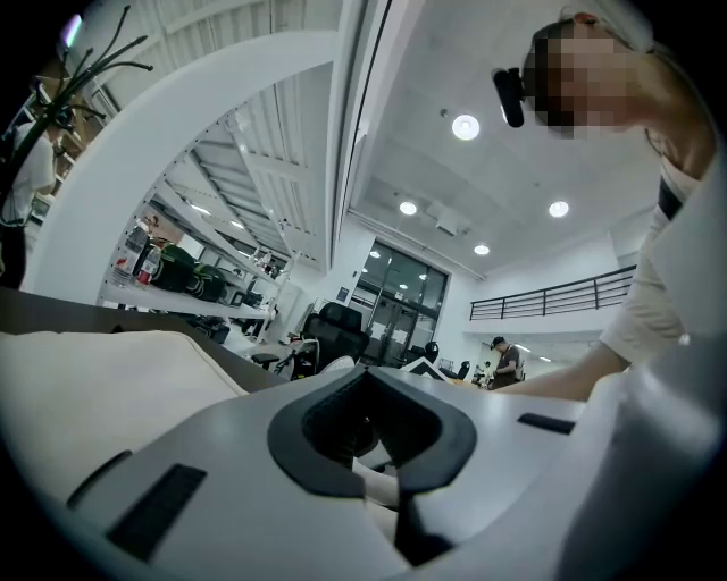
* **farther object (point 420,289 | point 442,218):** point 420,289
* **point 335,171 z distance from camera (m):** 1.93
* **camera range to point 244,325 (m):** 4.09
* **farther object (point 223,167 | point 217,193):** point 217,193
